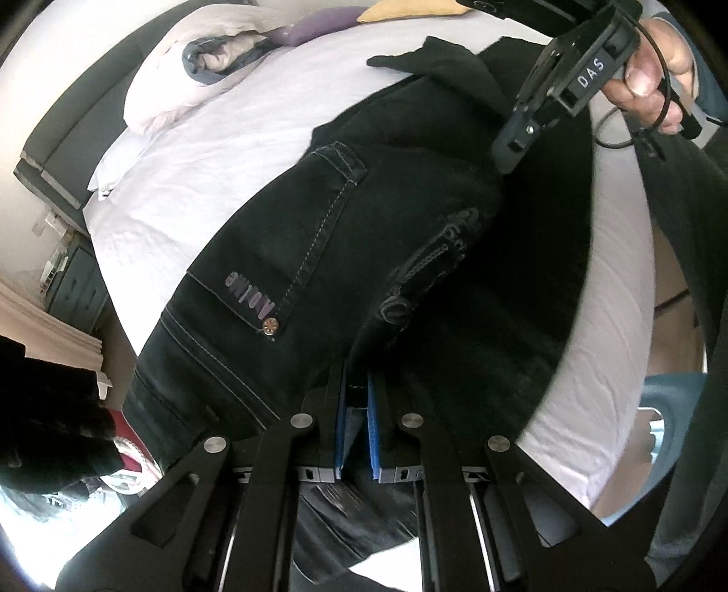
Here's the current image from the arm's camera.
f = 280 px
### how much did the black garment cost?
there's no way to tell its price from the photo.

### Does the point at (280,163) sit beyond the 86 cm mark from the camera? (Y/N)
N.

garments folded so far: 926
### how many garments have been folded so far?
926 garments have been folded so far.

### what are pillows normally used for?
resting your head on

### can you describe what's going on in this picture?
a dark piece of clothing is spread out on a bed with a white sheet, and a gripper's jaws are reaching in from the bottom edge. at the top right, a person's hand is holding another black device over the fabric. there are pillows and bedding at the far end of the bed, near a dark headboard.

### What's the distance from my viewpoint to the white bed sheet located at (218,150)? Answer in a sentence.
The depth of the white bed sheet located at (218,150) is 48.3 cm.

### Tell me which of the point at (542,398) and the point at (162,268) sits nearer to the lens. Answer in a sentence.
Out of the point at (542,398) and the point at (162,268), closest to the camera is the point at (542,398).

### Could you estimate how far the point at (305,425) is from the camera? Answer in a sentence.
From where the picture was taken, the point at (305,425) is about 7.5 cm away.

